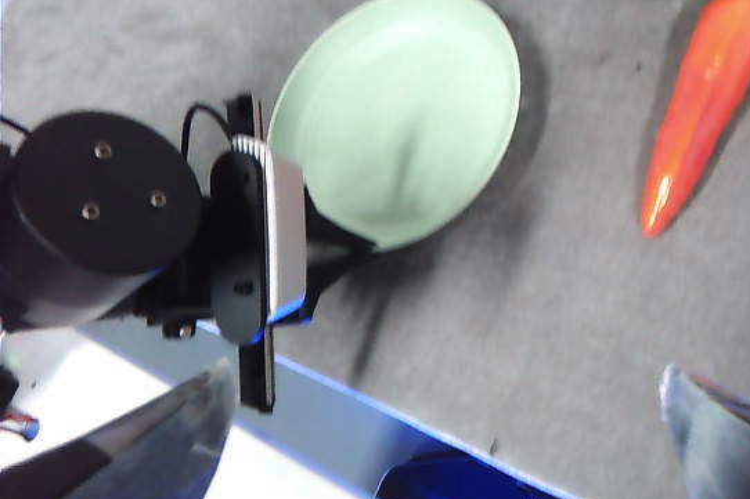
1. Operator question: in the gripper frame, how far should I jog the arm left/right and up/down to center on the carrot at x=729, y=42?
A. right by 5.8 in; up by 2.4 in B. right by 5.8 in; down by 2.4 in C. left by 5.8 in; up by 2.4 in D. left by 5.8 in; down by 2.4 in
A.
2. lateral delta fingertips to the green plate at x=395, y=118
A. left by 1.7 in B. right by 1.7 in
A.
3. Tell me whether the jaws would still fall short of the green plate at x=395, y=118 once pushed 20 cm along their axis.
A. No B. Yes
B.
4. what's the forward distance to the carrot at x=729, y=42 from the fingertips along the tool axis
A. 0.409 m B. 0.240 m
B.
